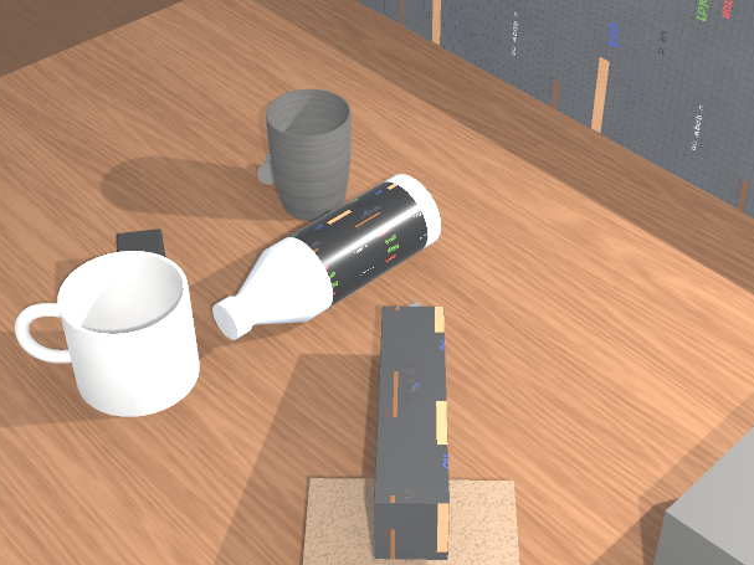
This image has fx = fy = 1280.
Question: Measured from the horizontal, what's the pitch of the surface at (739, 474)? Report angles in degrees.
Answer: Approx. 0°

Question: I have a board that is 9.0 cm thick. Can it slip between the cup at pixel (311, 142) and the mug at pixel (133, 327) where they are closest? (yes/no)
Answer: Yes

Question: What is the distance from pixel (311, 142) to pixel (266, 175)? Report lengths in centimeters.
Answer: Approx. 10.6 cm

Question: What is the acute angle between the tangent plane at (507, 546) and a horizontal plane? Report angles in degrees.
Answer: Approx. 0°

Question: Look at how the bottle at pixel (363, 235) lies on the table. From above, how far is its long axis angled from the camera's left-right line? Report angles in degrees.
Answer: Approx. 43°

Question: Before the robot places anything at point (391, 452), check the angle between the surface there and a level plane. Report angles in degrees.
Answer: Approx. 9°

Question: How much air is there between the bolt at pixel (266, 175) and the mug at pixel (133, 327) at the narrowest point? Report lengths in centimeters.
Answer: Approx. 19.5 cm

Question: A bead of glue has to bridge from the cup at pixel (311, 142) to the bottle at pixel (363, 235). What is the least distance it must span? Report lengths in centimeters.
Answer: Approx. 3.2 cm

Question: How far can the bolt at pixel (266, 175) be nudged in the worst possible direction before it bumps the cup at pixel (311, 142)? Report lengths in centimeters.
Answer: Approx. 1.0 cm

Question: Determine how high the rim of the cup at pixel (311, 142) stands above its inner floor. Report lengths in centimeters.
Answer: Approx. 8.9 cm

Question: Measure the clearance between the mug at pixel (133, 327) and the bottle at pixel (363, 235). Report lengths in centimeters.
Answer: Approx. 1.8 cm

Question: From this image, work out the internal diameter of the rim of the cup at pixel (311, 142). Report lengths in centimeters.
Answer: Approx. 6.7 cm

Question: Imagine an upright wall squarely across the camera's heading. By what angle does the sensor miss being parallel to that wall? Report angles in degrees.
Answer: Approx. 41°

